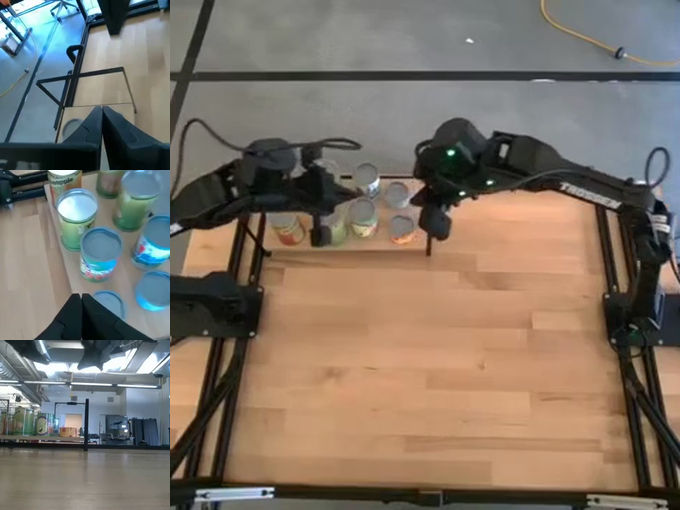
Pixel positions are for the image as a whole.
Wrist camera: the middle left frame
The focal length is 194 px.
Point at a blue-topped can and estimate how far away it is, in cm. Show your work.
Location: (157, 290)
Endpoints: (142, 275), (168, 306)
Size in the image = √((168 - 142)² + (306 - 275)²) = 40 px
Actual size ≈ 6.1 cm
Depth = focal length · actual size / size in the image = 194 · 6.1 / 40 = 29.6 cm
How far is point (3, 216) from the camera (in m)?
0.50
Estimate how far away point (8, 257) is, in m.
0.45
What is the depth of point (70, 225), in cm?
31.8
